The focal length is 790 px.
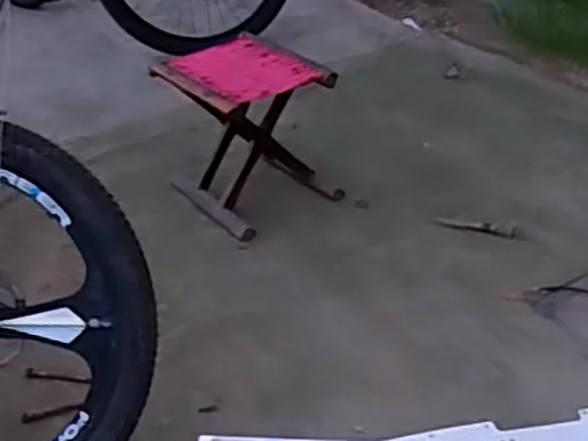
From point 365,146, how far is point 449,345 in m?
0.73

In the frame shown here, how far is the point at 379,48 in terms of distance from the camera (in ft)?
7.64

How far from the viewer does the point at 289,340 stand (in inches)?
51.26

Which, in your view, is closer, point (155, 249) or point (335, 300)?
point (335, 300)

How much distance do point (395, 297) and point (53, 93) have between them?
1363 mm

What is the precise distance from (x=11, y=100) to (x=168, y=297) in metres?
1.04

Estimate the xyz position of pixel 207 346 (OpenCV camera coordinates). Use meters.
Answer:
(-0.143, 0.208, 1.300)

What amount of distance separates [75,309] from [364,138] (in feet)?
3.31

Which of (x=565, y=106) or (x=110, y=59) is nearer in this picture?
(x=565, y=106)

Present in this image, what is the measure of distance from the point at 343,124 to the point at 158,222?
1.747ft

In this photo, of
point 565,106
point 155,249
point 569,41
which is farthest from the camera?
point 569,41

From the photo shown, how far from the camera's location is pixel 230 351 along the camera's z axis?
129.7 centimetres

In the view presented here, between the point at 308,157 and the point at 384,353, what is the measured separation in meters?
0.71

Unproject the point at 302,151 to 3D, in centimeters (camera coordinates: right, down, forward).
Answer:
(2.1, -16.2, 185.3)

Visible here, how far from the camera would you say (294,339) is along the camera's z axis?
4.276 ft

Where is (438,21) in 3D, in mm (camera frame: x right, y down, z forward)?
(451, -621, 2462)

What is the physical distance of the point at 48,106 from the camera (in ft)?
7.08

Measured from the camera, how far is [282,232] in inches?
62.39

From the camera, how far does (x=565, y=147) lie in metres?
1.67

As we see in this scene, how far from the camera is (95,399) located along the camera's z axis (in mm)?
1023

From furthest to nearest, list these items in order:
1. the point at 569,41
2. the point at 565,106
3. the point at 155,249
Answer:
the point at 569,41 > the point at 565,106 > the point at 155,249

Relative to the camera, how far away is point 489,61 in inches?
83.98

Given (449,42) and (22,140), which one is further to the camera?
(449,42)
